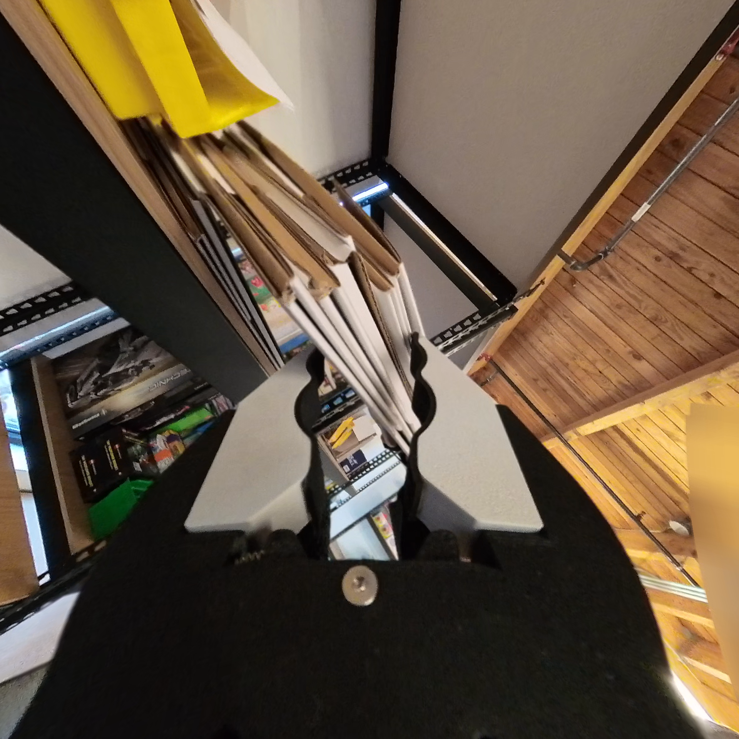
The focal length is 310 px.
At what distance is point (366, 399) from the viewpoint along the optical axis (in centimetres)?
13.7

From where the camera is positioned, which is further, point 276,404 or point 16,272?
point 16,272

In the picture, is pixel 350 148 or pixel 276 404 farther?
pixel 350 148

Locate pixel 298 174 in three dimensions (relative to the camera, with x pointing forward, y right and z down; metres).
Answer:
(0.139, -0.032, -0.087)

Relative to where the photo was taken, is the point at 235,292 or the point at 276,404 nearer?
the point at 276,404

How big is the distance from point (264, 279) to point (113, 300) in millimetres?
149

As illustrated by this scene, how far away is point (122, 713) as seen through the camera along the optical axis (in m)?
0.039

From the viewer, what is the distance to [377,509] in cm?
349.0

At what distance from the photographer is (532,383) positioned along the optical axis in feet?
11.551

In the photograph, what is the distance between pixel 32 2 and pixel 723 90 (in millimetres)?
2444

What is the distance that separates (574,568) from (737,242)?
2.519m

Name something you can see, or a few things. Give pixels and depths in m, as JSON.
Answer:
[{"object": "green bin", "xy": [116, 508], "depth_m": 0.694}, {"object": "yellow bin", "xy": [168, 60], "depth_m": 0.159}]

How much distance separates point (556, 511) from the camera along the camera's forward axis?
0.065m

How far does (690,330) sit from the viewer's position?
1.970 meters

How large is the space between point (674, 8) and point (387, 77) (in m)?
0.604

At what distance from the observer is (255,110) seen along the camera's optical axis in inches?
7.87

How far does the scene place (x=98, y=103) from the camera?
125 mm

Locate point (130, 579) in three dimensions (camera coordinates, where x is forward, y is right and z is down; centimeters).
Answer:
(5.5, -4.2, 3.7)
